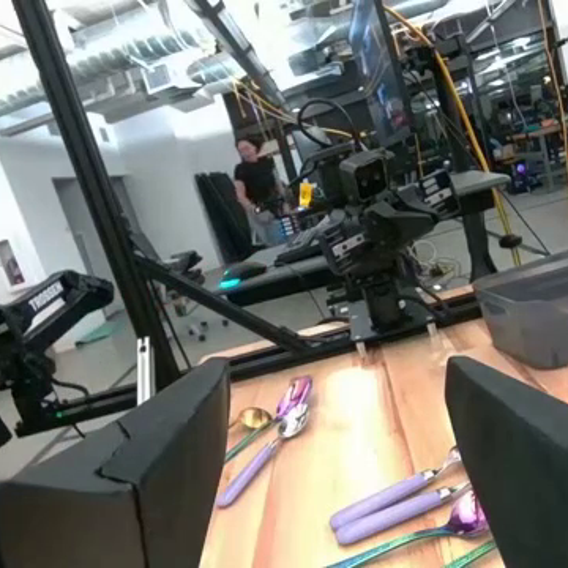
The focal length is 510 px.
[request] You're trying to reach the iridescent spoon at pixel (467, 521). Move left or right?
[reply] right
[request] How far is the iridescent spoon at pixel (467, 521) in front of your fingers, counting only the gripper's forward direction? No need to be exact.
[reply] about 18 cm
